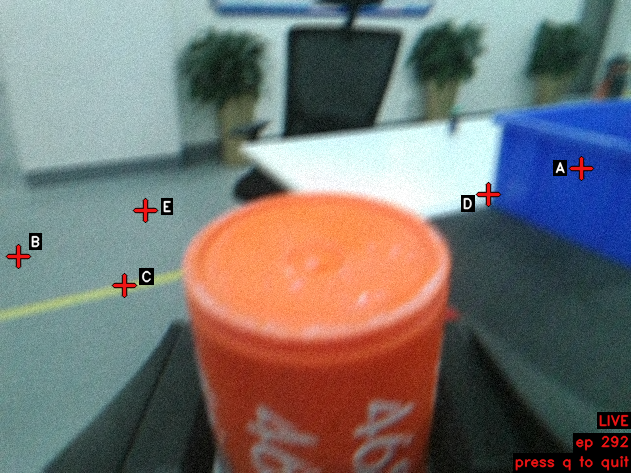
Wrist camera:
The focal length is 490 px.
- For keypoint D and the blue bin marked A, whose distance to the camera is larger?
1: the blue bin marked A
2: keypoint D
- 2: keypoint D
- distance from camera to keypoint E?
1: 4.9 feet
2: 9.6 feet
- 2: 9.6 feet
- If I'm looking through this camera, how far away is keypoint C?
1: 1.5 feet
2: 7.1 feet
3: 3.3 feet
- 2: 7.1 feet
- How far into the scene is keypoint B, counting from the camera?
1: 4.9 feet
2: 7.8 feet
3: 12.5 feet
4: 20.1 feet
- 2: 7.8 feet
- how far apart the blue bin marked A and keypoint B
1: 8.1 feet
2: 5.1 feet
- 1: 8.1 feet
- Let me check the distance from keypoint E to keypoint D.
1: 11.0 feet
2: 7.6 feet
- 2: 7.6 feet
